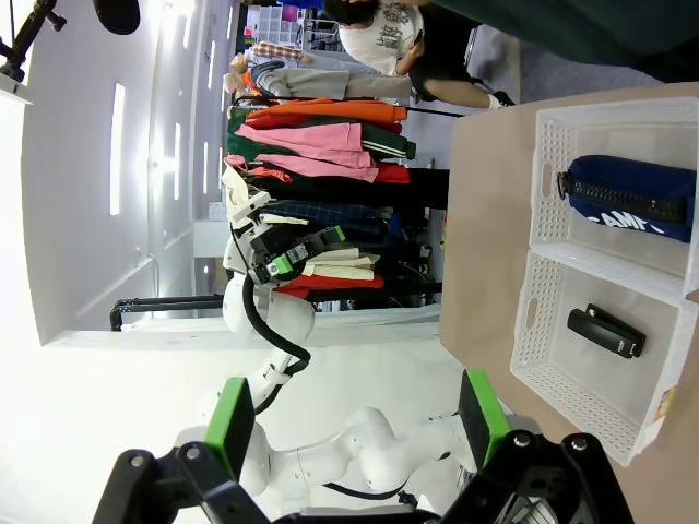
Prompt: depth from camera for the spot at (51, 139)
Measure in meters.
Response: 1.67 m

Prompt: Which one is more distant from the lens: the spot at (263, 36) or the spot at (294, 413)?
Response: the spot at (263, 36)

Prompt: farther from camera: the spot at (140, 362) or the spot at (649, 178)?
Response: the spot at (140, 362)

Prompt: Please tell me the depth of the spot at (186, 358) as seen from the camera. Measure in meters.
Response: 1.71 m

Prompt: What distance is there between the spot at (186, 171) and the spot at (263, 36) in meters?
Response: 3.77 m

